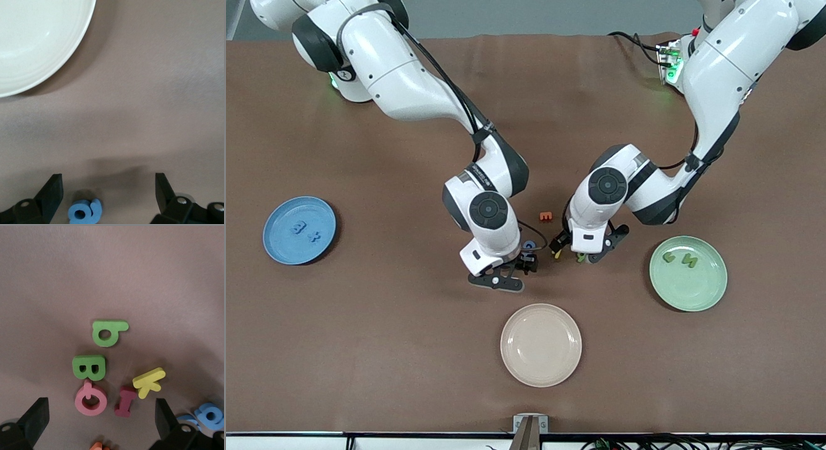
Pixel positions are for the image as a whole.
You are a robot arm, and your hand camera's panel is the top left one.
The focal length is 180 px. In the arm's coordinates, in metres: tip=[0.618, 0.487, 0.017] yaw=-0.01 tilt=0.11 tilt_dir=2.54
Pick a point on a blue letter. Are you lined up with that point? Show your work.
Blue letter: at (85, 212)
Going straight down, the gripper lands at: (111, 171)
Gap right in the picture: about -0.025 m
Gap up in the picture: about -0.039 m
Picture right, in the arm's axes = (cos(yaw), sin(yaw)) = (cos(-0.01), sin(-0.01)) = (1.000, -0.010)
Picture up, in the arm's axes = (-sin(yaw), cos(yaw)) = (0.010, 1.000)
Move = gap right * picture right + gap up * picture up = -0.025 * (1.000, -0.010) + (-0.039) * (0.010, 1.000) = (-0.025, -0.039) m
New position = tip + move = (0.618, 0.487) + (-0.025, -0.039) = (0.593, 0.448) m
Distance to move = sqrt((-0.025)^2 + (-0.039)^2) = 0.046 m
Lined up (within 0.02 m)? 0.046 >= 0.02, so no
